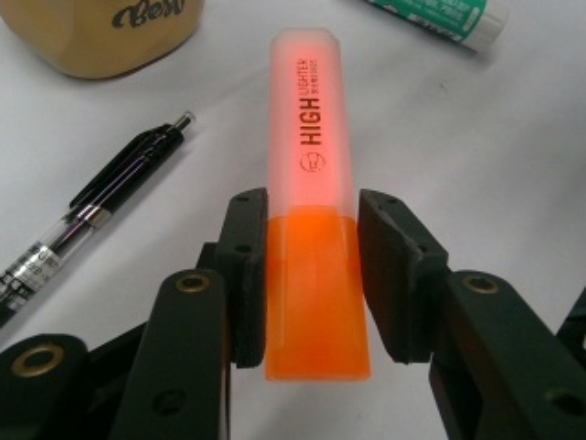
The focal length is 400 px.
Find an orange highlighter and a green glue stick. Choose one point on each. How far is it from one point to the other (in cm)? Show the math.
Orange highlighter: pixel (315, 325), depth ~ 8.1 cm
Green glue stick: pixel (467, 21), depth ~ 21.2 cm
Offset in the image plane ~ 15.8 cm
Depth offset = 21.2 - 8.1 = 13.1 cm
Total distance = sqrt(offset in the image plane**2 + depth offset**2) = sqrt(15.8**2 + 13.1**2) = 20.5 cm
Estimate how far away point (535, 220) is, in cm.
20.2
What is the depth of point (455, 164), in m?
0.202
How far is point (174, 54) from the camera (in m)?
0.184
